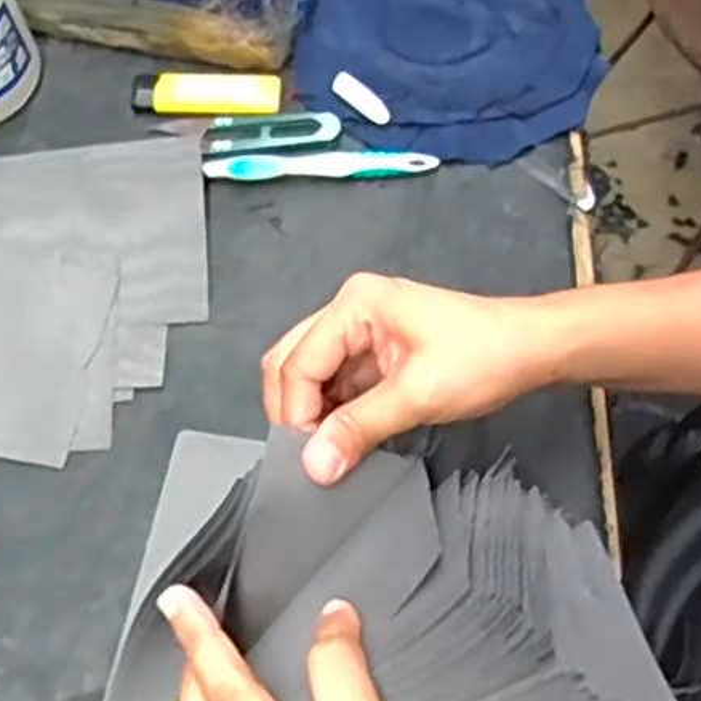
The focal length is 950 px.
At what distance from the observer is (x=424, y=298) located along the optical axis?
37.3cm

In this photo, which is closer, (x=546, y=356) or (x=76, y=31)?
(x=546, y=356)

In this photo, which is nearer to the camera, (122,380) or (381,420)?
(381,420)

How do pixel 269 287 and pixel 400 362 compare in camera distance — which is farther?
pixel 269 287

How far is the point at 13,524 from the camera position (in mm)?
439

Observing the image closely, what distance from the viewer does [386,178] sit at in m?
0.50

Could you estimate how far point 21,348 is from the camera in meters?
0.47

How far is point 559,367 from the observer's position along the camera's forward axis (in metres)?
0.37

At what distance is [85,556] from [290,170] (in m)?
0.22

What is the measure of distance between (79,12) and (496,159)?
0.24 meters

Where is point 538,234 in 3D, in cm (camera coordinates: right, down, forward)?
(9.7, -6.1, 48.8)

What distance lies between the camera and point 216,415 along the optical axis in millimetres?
457

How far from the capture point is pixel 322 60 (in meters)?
0.52

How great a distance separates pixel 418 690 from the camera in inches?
12.49

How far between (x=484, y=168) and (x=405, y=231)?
56 millimetres

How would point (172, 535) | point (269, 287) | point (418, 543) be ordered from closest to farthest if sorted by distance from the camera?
point (418, 543) → point (172, 535) → point (269, 287)

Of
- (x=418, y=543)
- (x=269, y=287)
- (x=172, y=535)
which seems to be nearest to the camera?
(x=418, y=543)

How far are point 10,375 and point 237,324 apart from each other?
0.366 feet

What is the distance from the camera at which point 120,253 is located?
0.48m

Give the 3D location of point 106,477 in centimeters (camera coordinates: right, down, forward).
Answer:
(-11.3, 5.7, 44.7)

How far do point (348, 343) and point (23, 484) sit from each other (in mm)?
180

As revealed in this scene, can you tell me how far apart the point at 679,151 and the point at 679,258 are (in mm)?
190

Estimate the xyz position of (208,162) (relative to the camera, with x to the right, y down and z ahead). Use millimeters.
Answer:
(-75, -100, 497)
